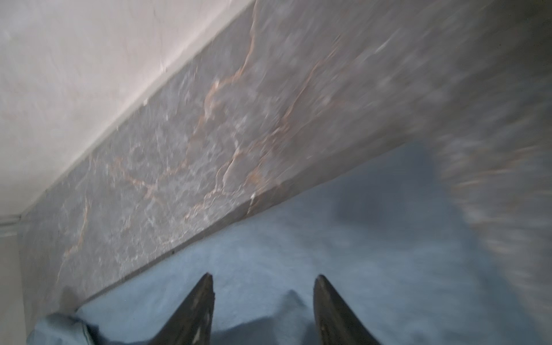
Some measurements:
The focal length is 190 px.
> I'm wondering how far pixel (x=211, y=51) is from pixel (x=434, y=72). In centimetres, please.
~17.9 centimeters
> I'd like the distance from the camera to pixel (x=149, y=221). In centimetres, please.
~22.5 centimeters
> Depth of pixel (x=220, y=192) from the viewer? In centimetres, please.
~18.0 centimeters
